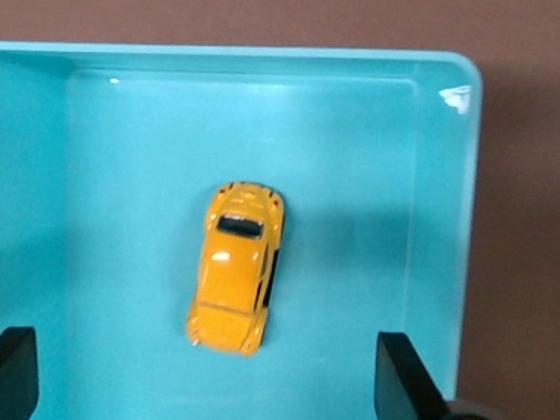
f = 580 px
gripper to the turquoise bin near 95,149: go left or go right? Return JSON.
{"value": "left"}
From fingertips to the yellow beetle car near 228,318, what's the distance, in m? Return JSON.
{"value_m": 0.176}
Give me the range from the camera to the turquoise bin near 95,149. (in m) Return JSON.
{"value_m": 0.370}
